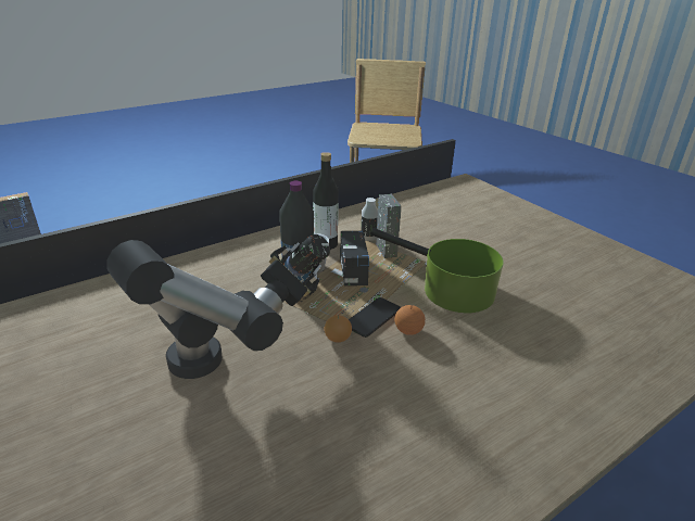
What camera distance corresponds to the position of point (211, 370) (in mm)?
1171

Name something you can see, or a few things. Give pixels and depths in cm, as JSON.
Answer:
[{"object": "box", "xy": [354, 257], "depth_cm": 143.5}, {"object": "phone", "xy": [373, 316], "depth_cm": 135.1}, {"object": "jar", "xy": [308, 255], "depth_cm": 126.1}]

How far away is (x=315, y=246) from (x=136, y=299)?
0.433 meters

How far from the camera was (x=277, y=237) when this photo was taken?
1.716 m

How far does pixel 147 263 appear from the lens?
0.967 meters

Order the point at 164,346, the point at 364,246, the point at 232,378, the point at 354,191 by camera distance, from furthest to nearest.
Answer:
the point at 354,191 → the point at 364,246 → the point at 164,346 → the point at 232,378

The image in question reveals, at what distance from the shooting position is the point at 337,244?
5.490ft

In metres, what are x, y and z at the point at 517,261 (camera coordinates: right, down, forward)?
(0.523, 0.002, 1.620)

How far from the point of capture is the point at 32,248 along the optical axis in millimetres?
1448

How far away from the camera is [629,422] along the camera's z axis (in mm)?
1082

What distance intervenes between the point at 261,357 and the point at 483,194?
1193mm

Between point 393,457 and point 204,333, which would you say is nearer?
point 393,457

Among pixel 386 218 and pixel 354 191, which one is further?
pixel 354 191

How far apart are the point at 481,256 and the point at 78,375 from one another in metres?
1.062

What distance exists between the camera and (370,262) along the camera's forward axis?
5.228 feet

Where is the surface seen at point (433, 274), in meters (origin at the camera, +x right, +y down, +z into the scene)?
(0.227, 0.036, 1.385)

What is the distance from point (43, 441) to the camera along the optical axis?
101.1 centimetres

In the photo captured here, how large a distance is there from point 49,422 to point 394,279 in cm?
90.7
